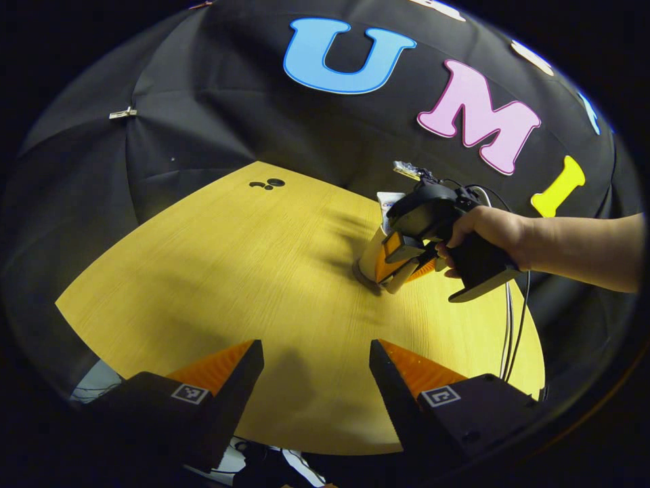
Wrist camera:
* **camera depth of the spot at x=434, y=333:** 12.6 inches
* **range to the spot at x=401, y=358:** 4.5 inches
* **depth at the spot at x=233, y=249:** 13.2 inches
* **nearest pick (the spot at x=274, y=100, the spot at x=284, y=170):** the spot at x=274, y=100
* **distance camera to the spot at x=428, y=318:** 13.6 inches
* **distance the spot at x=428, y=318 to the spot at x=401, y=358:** 11.0 inches
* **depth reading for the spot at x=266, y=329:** 9.6 inches
